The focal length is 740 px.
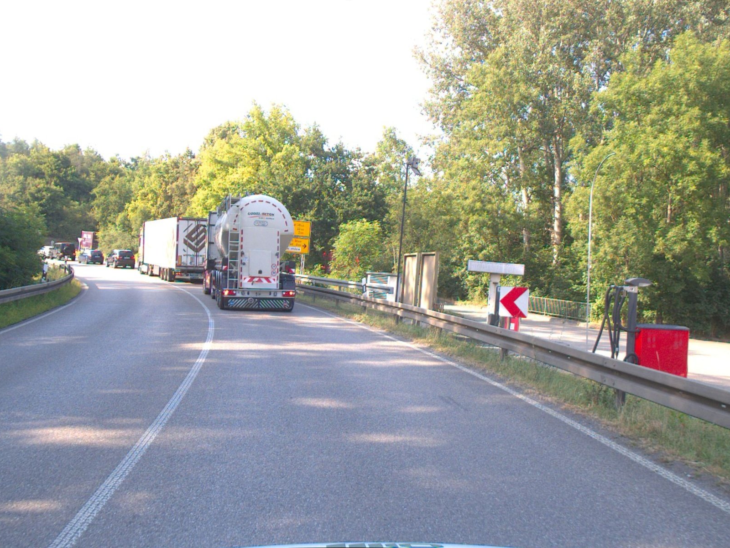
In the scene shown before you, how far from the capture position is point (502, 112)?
50.1m

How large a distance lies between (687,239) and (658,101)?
749 cm

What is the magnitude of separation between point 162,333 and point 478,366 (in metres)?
7.34

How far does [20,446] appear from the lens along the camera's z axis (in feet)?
20.1

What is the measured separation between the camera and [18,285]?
2205 centimetres

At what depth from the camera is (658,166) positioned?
39.3 meters

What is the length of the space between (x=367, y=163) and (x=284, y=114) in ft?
26.0

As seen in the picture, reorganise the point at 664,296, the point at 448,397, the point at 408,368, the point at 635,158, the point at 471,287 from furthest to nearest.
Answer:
the point at 471,287
the point at 664,296
the point at 635,158
the point at 408,368
the point at 448,397

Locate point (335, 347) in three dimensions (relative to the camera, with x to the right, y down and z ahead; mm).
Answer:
(-570, 1343, 14100)

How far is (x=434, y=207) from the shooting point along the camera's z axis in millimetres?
39111

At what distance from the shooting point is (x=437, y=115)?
204 feet

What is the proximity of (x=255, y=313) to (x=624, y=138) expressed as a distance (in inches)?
960

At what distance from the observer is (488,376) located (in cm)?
1085

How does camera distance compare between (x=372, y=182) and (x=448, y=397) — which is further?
(x=372, y=182)

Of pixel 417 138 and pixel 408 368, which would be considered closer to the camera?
pixel 408 368

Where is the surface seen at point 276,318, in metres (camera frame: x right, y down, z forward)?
(-2.56, 1.23, 21.18)

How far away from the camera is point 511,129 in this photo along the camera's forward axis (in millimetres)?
51476

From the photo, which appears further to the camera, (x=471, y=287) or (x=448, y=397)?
(x=471, y=287)

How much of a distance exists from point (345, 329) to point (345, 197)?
37.6 metres

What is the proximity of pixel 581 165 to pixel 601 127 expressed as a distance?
9868mm

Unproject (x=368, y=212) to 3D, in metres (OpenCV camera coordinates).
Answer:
(0.27, -4.40, 54.89)

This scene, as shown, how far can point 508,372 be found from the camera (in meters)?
11.0

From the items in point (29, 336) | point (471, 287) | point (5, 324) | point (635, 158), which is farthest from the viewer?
point (471, 287)
